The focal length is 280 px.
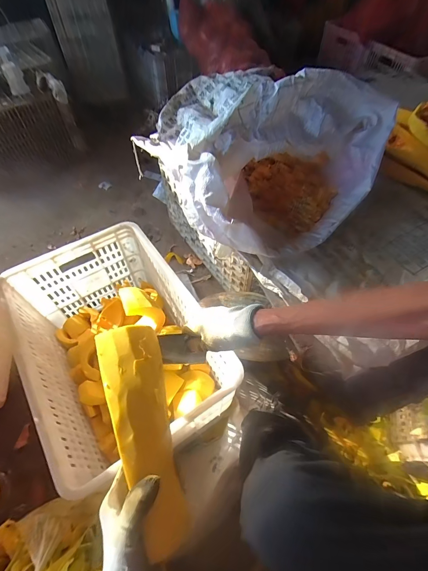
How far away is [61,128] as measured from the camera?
107.5 centimetres

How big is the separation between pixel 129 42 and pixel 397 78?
1.04m

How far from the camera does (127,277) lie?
0.87 m

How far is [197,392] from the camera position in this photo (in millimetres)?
707

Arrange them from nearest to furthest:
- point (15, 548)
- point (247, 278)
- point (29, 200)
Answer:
point (15, 548), point (247, 278), point (29, 200)

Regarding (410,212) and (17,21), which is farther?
(17,21)

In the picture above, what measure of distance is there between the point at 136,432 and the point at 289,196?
0.54 meters

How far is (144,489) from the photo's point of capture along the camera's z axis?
0.28 m

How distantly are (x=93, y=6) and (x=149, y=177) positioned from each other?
64.9cm

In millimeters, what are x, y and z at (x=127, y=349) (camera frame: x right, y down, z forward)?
(-102, 75, 333)

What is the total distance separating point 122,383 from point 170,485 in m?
0.13

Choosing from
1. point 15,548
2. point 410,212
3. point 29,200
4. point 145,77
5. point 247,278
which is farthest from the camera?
point 145,77

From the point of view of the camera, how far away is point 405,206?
0.61 m

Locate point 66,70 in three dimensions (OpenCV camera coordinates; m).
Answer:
(-0.667, -0.971, 1.271)

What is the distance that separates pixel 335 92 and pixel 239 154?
0.19 m

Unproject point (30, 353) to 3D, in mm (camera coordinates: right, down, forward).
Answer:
(-378, 141, 579)

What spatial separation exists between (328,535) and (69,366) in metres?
0.70

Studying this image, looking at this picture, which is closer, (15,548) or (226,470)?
(15,548)

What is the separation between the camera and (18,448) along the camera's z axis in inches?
27.55

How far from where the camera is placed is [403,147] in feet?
2.00

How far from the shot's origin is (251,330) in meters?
0.40

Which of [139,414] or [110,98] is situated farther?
[110,98]

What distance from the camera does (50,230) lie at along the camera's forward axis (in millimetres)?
1044
